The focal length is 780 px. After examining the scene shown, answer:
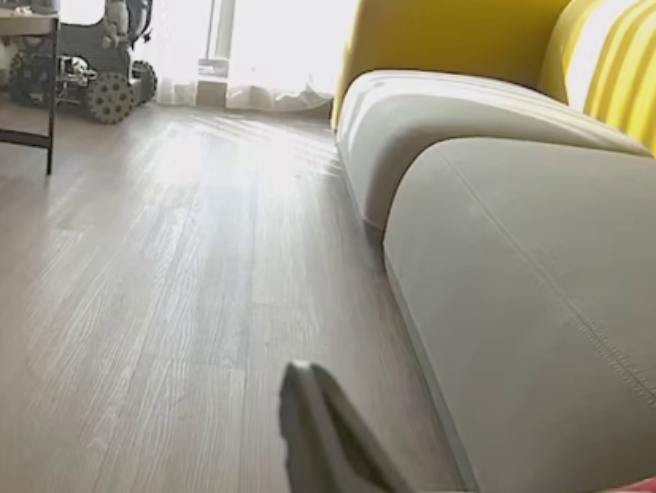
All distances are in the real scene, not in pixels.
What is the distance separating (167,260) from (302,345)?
0.47 meters

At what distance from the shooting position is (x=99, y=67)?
332.9 cm

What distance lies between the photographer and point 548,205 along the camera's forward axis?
3.999 feet

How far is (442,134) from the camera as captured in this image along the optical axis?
1.87 m

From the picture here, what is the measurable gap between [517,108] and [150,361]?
3.651 feet

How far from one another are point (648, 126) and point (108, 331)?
53.64 inches

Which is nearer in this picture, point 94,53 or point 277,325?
point 277,325

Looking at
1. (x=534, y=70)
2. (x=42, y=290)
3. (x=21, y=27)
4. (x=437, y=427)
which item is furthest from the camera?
(x=534, y=70)

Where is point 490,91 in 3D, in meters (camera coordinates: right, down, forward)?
(0.411, -0.412, 2.313)

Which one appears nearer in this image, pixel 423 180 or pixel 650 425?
pixel 650 425

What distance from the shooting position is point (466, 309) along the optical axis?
45.20 inches

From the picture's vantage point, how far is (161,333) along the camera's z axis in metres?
1.45

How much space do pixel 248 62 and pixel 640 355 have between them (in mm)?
3463

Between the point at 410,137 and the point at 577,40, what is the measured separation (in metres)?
1.04

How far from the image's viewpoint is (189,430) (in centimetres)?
115.3

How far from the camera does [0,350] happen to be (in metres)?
1.26

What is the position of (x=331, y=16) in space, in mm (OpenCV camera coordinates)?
(-2, -1103, 3974)

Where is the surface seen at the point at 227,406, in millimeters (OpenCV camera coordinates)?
(-156, 252, 1239)

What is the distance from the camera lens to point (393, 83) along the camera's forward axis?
2.46 m

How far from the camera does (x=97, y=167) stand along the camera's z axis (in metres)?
2.54

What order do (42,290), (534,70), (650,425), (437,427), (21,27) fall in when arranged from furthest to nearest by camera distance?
1. (534,70)
2. (21,27)
3. (42,290)
4. (437,427)
5. (650,425)

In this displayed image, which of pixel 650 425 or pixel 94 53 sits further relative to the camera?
pixel 94 53

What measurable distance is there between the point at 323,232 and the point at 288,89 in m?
2.02
